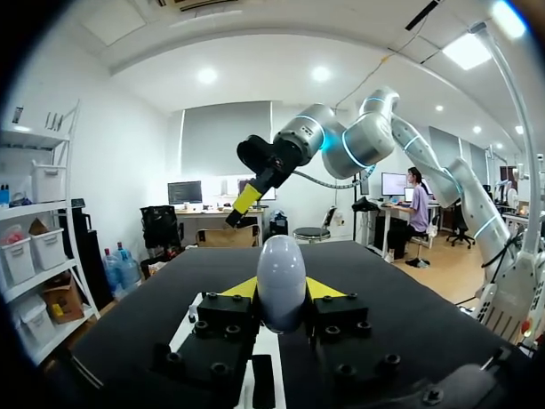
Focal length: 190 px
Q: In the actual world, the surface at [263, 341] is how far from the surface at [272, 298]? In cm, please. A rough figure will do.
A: 19
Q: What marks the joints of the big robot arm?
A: Glowing light-blue rings mark the arm's joints.
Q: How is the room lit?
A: Brightly, by ceiling lights
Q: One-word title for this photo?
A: Robotics
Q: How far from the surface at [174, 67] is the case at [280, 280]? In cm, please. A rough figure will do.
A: 255
